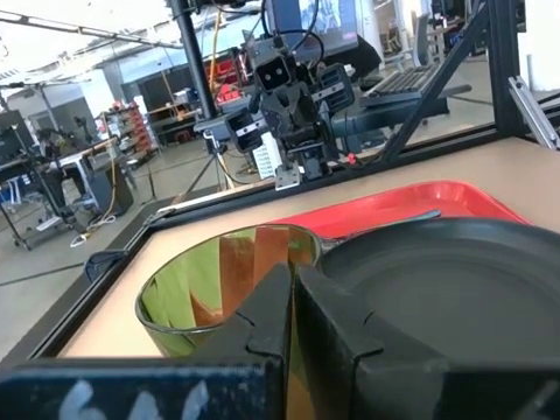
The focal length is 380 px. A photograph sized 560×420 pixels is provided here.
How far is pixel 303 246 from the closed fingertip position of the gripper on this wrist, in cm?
8.8

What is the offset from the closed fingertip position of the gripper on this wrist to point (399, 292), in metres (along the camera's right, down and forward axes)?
(0.113, 0.060, 0.266)

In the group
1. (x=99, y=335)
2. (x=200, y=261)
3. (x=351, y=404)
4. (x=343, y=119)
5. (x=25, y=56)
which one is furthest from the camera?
(x=25, y=56)

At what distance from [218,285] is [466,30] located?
775 mm

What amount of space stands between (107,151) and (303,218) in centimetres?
568.1

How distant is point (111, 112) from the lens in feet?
18.807

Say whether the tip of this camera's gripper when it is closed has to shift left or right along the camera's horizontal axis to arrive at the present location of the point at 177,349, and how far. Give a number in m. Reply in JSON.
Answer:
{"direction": "left", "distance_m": 0.043}

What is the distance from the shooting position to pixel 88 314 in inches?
22.22

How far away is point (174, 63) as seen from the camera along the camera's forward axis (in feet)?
20.237

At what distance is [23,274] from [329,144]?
430.6 centimetres

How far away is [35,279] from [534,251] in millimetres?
4342

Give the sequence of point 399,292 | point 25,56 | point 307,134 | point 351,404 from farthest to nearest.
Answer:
point 25,56 → point 307,134 → point 399,292 → point 351,404

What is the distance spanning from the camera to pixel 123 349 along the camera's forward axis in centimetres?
45.5

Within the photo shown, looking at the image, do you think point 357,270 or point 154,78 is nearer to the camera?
point 357,270

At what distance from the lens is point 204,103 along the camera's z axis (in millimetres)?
1471

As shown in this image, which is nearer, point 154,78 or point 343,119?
point 343,119

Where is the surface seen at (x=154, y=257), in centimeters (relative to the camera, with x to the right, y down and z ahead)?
(-24.6, 9.2, 72.5)

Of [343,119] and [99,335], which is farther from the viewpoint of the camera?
[343,119]

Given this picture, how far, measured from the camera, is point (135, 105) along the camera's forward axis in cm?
593.5

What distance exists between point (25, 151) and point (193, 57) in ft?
16.259

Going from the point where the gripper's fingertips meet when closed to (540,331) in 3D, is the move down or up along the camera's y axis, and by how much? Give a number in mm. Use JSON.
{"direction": "down", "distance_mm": 71}

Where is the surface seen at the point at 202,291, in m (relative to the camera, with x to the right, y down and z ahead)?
(-0.044, 0.046, 0.213)

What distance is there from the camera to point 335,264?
1.350ft

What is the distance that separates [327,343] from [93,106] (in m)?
6.829

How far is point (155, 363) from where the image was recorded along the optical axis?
35 millimetres

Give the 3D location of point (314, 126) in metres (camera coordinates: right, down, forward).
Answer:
(0.064, -0.157, 0.721)

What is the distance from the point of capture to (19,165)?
5117 millimetres
